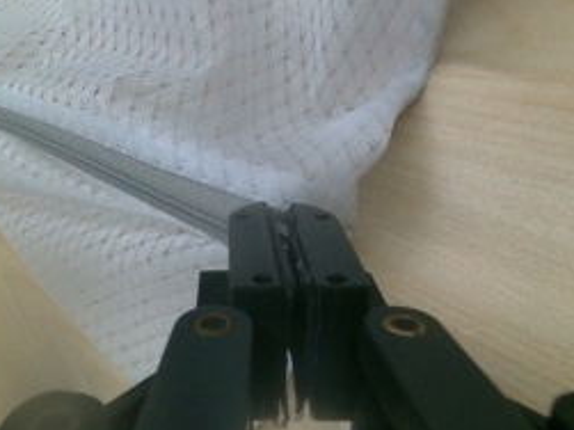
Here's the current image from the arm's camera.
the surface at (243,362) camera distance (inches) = 2.4
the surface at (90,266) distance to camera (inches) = 6.5
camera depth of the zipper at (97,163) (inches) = 6.1
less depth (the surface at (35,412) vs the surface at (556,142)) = surface at (35,412)
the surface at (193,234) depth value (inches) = 5.6
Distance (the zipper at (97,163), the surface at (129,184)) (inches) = 0.7
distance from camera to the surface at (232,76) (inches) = 5.9
